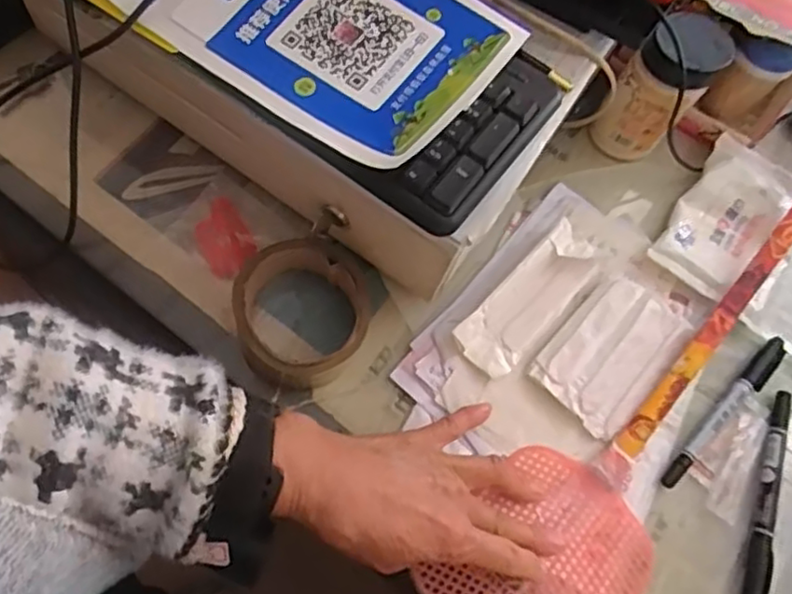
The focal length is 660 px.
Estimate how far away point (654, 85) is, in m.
0.461
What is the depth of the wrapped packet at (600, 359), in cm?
44.6
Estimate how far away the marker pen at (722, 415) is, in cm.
43.6
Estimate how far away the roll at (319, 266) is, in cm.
44.7
